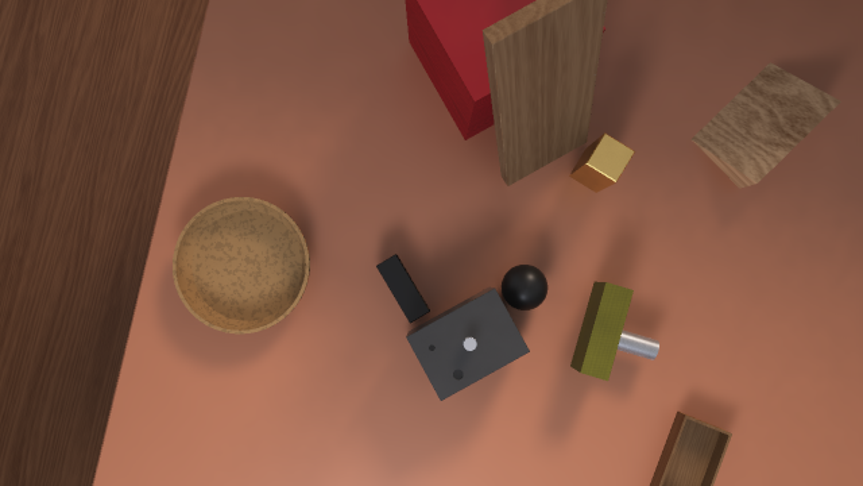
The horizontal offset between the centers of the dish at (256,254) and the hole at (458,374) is 21 cm.
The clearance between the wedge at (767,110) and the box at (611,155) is 7 cm.
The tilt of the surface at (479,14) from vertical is 90 deg.
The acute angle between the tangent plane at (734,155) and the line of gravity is 62 deg.
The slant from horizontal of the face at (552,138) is 72 deg.
